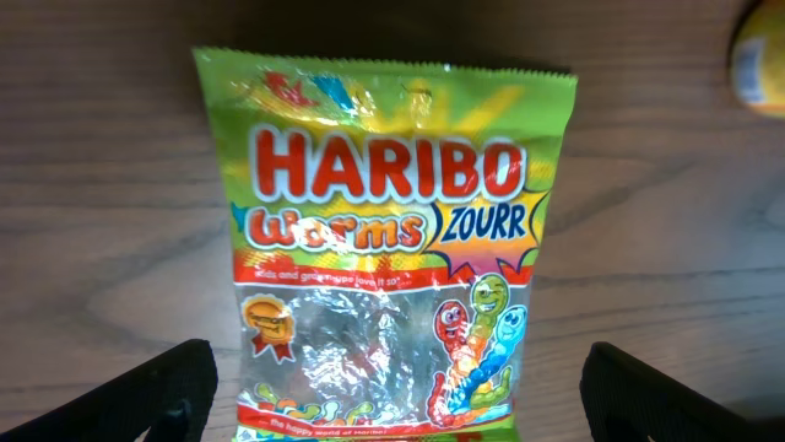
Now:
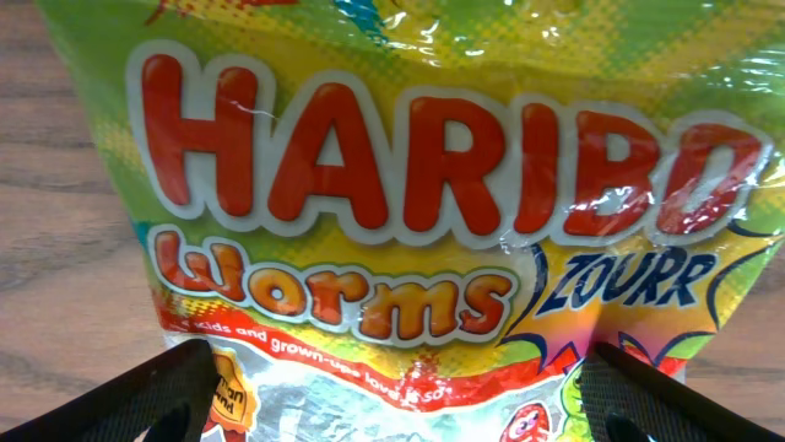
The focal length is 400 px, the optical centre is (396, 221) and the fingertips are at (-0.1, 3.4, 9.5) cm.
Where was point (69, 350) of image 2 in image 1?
[159, 319]
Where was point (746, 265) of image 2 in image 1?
[539, 208]
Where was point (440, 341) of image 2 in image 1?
[391, 250]
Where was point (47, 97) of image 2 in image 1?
[180, 159]
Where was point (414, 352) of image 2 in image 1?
[380, 255]
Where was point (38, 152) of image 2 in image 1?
[169, 188]
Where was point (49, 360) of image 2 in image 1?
[145, 328]
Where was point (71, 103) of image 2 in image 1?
[196, 160]
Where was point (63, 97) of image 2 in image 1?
[190, 158]
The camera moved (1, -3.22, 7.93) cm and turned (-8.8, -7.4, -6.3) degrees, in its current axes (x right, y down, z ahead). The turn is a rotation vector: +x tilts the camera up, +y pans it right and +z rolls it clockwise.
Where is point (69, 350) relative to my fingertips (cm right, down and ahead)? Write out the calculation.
Match in image 1: (159, 319)
Lens distortion: small
Without the rotation = (159, 319) rotated by (8.8, 7.4, 6.3) degrees = (223, 230)
Parallax in x = 223 - 69 = 154 px
Pixels from centre = 223 - 396 = -173 px
Depth = (focal length * move right - pixels from centre * move ahead) / parallax = (400 * 1 - (-173) * 7.93) / 154 = (400 - (-1371.89)) / 154 = 1771.89 / 154 = 11.5 cm
Right of the camera = (x - centre x) * depth / focal length = (69 - 396) * 11.5 / 400 = -9.4 cm
Down from the camera = (y - centre y) * depth / focal length = (350 - 221) * 11.5 / 400 = 3.7 cm
Offset = (right, down, depth) - fingertips = (-9.4, 3.7, 11.5) - (-0.1, 3.4, 9.5) = (-9.3, 0.3, 2.0) cm
Between the fingers? no
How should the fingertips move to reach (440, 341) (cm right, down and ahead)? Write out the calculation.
Match in image 1: (391, 250)
Lens distortion: small
Without the rotation = (391, 250) rotated by (8.8, 7.4, 6.3) degrees = (443, 191)
Parallax in y = 191 - 341 = -150 px
Pixels from centre = 191 - 221 = -30 px
Depth = (focal length * move down - pixels from centre * move ahead) / parallax = (400 * (-3.22) - (-30) * 7.93) / (-150) = (-1288 - (-237.9)) / (-150) = -1050.1 / (-150) = 7.0 cm
Right of the camera = (x - centre x) * depth / focal length = (440 - 396) * 7.0 / 400 = 0.8 cm
Down from the camera = (y - centre y) * depth / focal length = (341 - 221) * 7.0 / 400 = 2.1 cm
Offset = (right, down, depth) - fingertips = (0.8, 2.1, 7.0) - (-0.1, 3.4, 9.5) = (0.9, -1.3, -2.5) cm
Between the fingers? no
